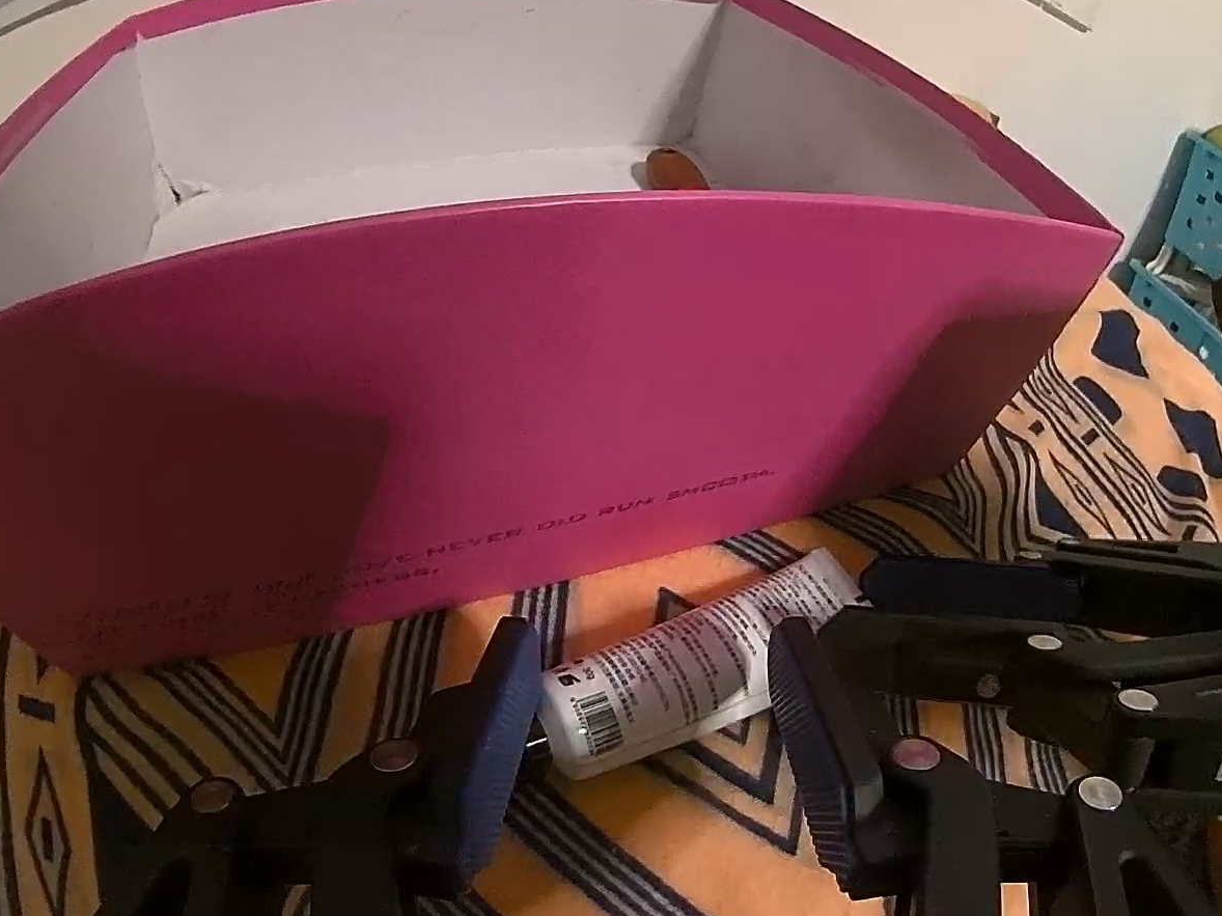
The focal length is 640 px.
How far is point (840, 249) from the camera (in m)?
0.098
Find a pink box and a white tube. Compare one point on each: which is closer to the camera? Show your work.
Pink box: pixel (310, 313), depth: about 7.0 cm
White tube: pixel (696, 674), depth: about 12.9 cm
Compare the depths: 7.0 < 12.9
Closer: pink box
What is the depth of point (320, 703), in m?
0.125
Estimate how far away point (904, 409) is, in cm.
15.4
